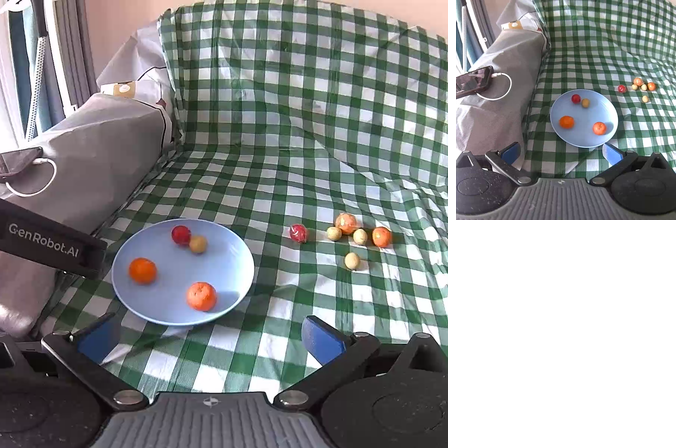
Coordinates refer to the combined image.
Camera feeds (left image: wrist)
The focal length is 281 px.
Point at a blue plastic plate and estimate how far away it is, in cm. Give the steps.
Pixel: (234, 284)
Edge pixels: (111, 273), (254, 273)
Apparent size = 254 − 111 = 143 px
Real size ≈ 19.2 cm
Depth = focal length × real size ÷ apparent size = 281 × 19.2 ÷ 143 = 37.7 cm
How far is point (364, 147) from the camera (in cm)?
57.0
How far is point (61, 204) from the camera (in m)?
0.344
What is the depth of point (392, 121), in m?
0.517
